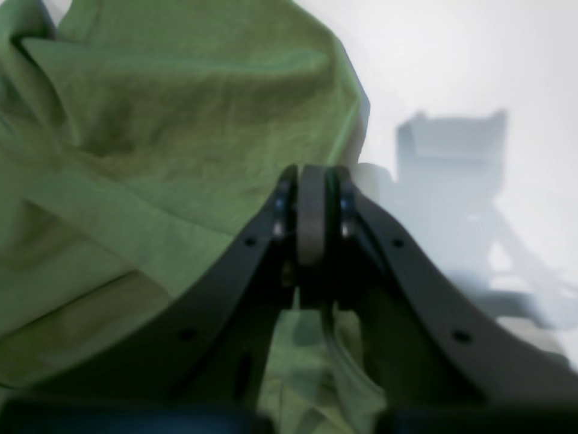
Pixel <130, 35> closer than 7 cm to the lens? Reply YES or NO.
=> NO
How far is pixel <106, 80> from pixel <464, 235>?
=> 17.8 cm
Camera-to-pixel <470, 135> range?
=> 12.7 cm
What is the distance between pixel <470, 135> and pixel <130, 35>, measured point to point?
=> 16.3 cm
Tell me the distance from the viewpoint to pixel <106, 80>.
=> 16.1 cm
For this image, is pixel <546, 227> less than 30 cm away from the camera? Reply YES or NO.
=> YES
